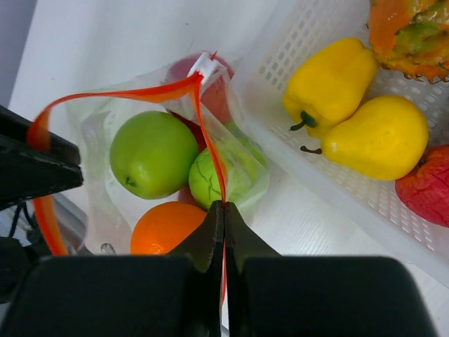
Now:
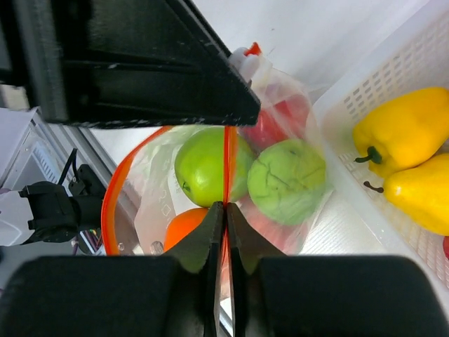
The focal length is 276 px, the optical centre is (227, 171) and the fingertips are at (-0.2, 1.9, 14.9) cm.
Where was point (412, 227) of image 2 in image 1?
[361, 181]
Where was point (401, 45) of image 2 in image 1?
[296, 3]
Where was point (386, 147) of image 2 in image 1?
[315, 107]
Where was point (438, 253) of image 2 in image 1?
[393, 199]
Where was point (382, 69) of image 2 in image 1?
[287, 32]
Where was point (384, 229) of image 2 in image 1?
[331, 191]
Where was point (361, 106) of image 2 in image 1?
[282, 74]
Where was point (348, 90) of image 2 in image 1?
[259, 60]
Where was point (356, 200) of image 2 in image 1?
[295, 167]
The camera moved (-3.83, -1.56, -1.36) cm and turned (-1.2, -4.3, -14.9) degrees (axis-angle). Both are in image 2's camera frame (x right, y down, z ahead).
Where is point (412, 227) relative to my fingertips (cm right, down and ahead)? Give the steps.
In image 1: (361, 181)
Lens distortion: small
With the camera's turn undone = (361, 181) rotated by (1.2, 4.3, 14.9) degrees = (380, 214)
Shift in x = 380 - 412 = -32 px
Pixels from centre = 380 - 227 = 153 px
Depth = (focal length · move right - pixels from centre · move ahead) / shift = (276 · (-3.83) - 153 · (-1.36)) / (-32) = (-1057.08 - (-208.08)) / (-32) = -849 / (-32) = 26.5 cm
Right of the camera ≈ 18.0 cm
Down from the camera ≈ 5.5 cm
From the fingertips = (right, down, depth) - fingertips = (18.0, 5.5, 26.5) - (-0.2, 1.9, 14.9) = (18.2, 3.6, 11.6) cm
Between the fingers? no
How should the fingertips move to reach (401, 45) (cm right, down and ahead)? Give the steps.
In image 1: (296, 3)
Lens distortion: small
With the camera's turn undone = (296, 3) rotated by (1.2, 4.3, 14.9) degrees = (363, 17)
Shift in x = 363 - 401 = -38 px
Pixels from centre = 363 - 227 = 136 px
Depth = (focal length · move right - pixels from centre · move ahead) / shift = (276 · (-3.83) - 136 · (-1.36)) / (-38) = (-1057.08 - (-184.96)) / (-38) = -872.12 / (-38) = 23.0 cm
Right of the camera ≈ 14.8 cm
Down from the camera ≈ -10.7 cm
From the fingertips = (right, down, depth) - fingertips = (14.8, -10.7, 23.0) - (-0.2, 1.9, 14.9) = (15.0, -12.6, 8.1) cm
Between the fingers? no
